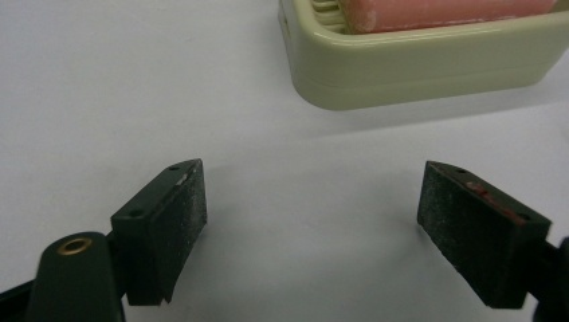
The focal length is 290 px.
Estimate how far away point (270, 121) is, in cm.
12.7
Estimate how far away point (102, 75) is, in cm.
14.2
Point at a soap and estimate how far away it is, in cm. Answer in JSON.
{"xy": [443, 14], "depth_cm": 10.6}
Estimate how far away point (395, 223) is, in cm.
10.4
